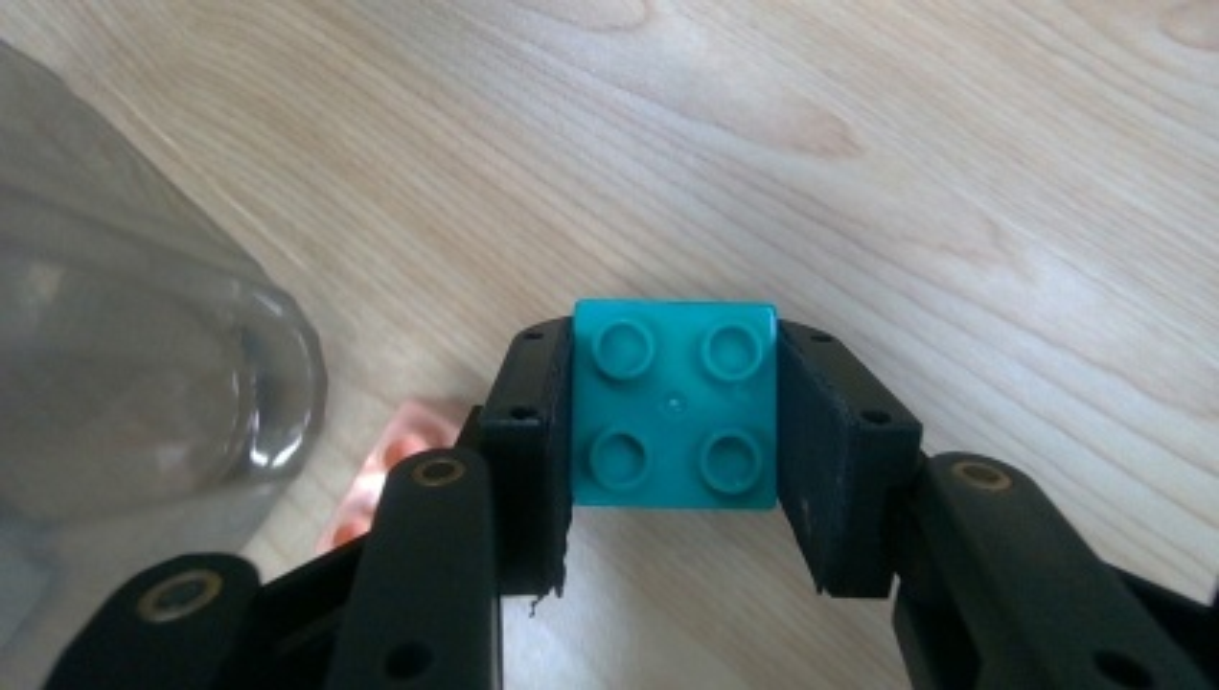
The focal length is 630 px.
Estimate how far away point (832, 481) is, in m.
0.08
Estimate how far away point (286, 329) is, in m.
0.13
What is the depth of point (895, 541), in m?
0.07
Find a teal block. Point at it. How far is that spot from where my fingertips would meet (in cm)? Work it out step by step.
Where the fingertips would meet: pixel (657, 380), depth: about 11.2 cm
Teal block: pixel (674, 380), depth: about 9.4 cm
Ahead = object depth - fingertip depth = 9.4 - 11.2 = -1.8 cm
Right of the fingertips: about 0.1 cm
Down from the fingertips: about -0.1 cm
Straight-line distance = sqrt(ahead^2 + right^2 + down^2) = sqrt((-1.8)^2 + 0.1^2 + (-0.1)^2) = 1.8 cm
